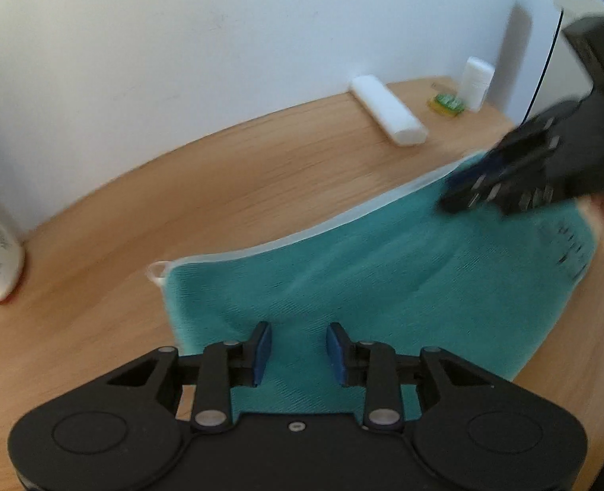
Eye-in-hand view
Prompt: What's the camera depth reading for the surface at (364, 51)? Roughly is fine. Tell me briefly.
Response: Its depth is about 12 inches.

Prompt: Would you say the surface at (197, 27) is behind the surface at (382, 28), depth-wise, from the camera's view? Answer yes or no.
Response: No.

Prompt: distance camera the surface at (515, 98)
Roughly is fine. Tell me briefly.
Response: The camera is 21 inches from the surface at (515, 98).

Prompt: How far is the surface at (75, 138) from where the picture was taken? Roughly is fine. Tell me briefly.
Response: The depth is 8 inches.

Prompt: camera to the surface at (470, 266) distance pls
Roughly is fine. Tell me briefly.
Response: 8 inches from the camera.

